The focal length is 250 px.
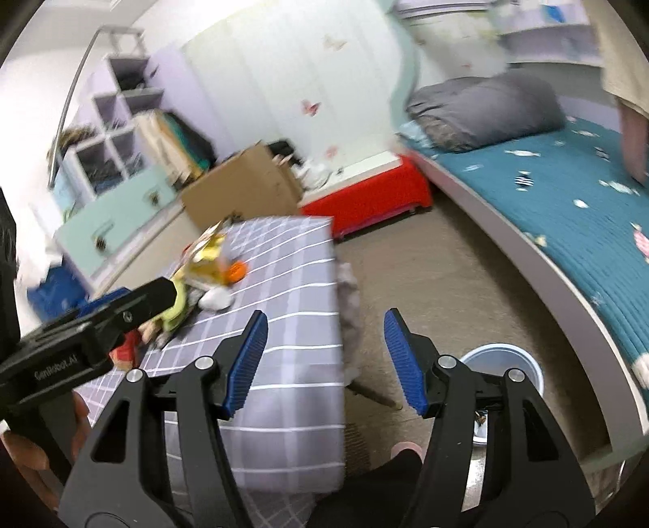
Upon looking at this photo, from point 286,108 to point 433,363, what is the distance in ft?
5.791

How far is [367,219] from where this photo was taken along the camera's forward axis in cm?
154.3

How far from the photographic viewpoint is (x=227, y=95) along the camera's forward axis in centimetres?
141.5

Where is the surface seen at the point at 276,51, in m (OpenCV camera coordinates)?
(-0.336, -1.334, 1.264)

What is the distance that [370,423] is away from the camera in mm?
682

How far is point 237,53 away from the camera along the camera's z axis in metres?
1.248

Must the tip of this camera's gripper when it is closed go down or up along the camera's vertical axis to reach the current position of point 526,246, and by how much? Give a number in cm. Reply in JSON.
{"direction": "up", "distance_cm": 4.8}

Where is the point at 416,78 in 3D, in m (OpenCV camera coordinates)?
(0.612, -1.164, 1.327)

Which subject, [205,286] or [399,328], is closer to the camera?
[399,328]

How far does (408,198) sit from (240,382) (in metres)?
1.533

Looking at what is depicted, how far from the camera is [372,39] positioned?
47.32 inches

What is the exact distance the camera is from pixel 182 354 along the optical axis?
22.5cm

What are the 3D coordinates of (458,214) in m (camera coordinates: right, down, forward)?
(0.807, -0.221, 1.360)

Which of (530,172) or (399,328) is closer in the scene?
(399,328)

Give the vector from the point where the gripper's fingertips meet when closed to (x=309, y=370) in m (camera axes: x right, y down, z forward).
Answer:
(-0.013, 0.048, 0.034)

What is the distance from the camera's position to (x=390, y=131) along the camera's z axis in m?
1.571

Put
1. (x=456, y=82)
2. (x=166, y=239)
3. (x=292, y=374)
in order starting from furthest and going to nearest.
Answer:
1. (x=456, y=82)
2. (x=166, y=239)
3. (x=292, y=374)

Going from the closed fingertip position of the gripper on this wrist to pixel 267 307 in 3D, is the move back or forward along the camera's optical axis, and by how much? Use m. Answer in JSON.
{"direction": "forward", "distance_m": 0.100}

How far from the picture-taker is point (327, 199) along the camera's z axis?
1.475m

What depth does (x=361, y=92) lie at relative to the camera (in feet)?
4.689

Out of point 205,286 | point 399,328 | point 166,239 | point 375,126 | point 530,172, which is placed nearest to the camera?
point 399,328

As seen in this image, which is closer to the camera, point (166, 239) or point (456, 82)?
point (166, 239)

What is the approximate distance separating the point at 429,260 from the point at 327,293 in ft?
3.582

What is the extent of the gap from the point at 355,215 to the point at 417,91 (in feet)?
3.100

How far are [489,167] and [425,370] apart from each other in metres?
1.016

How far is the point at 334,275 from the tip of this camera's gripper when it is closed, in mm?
120

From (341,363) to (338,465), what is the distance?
84 millimetres
